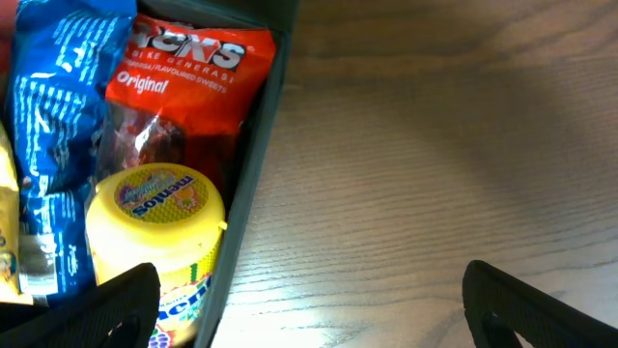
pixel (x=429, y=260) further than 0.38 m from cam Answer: nope
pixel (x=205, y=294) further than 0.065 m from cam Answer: yep
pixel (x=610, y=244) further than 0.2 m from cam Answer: yep
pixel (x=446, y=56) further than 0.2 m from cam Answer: yep
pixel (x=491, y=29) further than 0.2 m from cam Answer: yep
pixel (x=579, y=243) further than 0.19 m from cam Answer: yep
